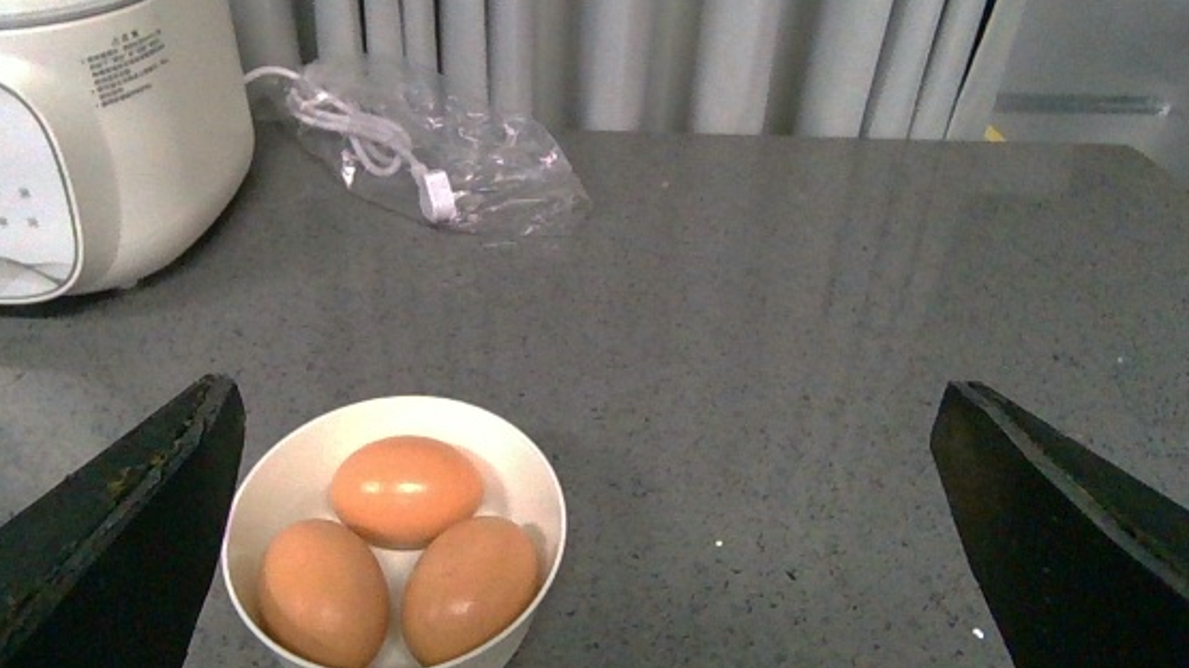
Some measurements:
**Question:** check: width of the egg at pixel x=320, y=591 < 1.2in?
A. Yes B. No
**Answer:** B. No

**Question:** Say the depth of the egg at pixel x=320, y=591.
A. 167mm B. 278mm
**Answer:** B. 278mm

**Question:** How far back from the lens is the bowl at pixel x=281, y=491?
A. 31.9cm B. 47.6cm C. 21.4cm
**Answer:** A. 31.9cm

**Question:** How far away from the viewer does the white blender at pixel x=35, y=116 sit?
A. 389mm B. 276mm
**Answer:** A. 389mm

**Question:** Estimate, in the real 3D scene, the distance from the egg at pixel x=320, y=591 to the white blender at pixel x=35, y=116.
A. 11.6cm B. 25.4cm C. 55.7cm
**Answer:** B. 25.4cm

